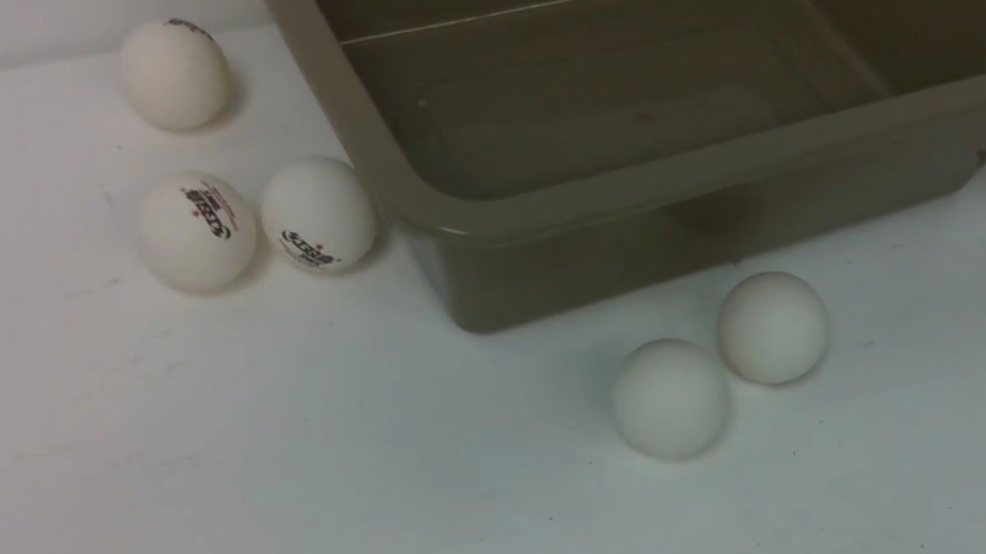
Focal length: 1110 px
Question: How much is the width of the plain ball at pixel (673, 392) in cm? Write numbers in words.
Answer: four centimetres

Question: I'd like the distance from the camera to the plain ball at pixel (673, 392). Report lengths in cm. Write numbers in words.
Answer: thirty-six centimetres

